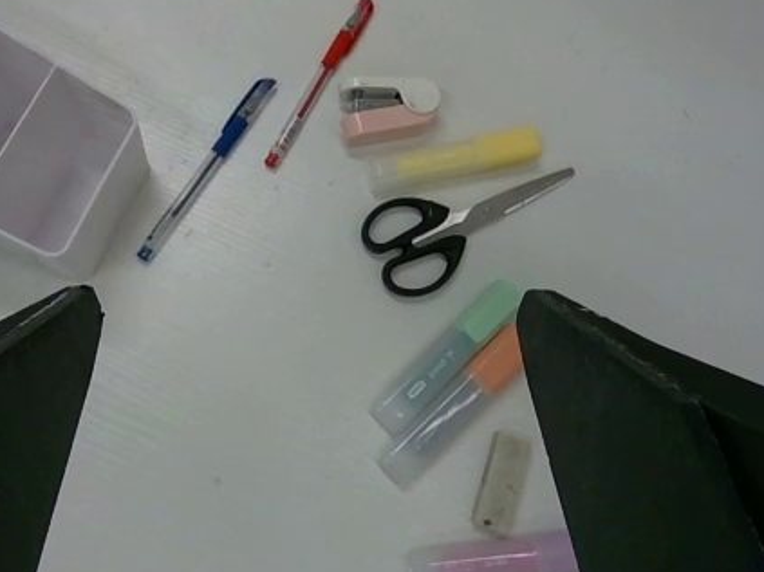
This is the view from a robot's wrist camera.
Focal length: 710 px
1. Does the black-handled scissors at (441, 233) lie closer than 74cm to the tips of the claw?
yes
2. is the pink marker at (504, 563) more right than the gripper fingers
yes
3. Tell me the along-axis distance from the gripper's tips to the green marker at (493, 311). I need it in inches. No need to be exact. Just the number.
6
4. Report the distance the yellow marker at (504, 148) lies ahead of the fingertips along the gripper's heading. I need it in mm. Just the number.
254
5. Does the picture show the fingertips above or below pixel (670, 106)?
below
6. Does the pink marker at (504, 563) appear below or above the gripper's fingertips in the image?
below
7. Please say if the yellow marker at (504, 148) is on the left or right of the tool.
right
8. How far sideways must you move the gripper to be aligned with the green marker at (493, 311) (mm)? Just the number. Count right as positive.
114
